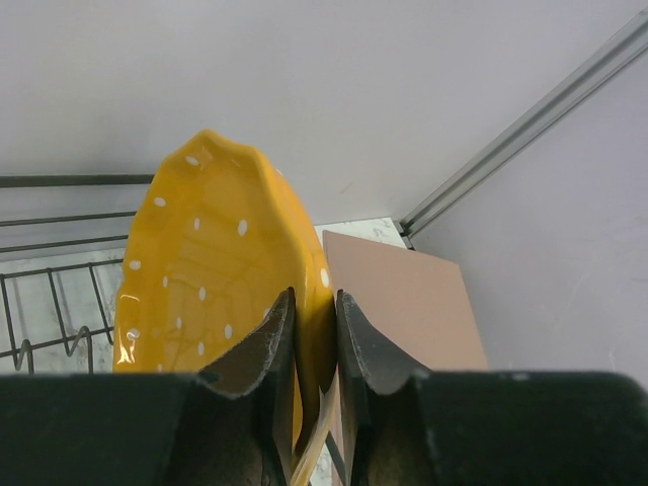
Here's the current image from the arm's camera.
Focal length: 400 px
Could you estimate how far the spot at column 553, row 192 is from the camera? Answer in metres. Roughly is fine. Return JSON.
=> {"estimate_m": 0.51}
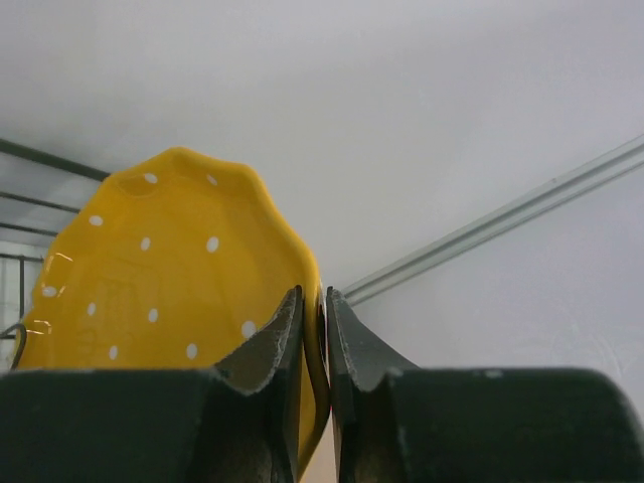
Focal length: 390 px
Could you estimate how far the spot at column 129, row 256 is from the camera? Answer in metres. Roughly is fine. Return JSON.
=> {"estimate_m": 0.22}
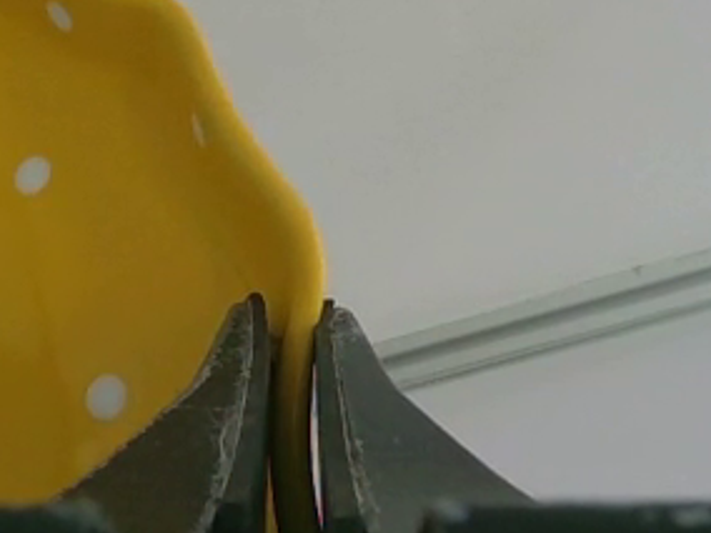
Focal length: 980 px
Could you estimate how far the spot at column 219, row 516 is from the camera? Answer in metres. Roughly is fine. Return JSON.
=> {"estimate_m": 0.07}
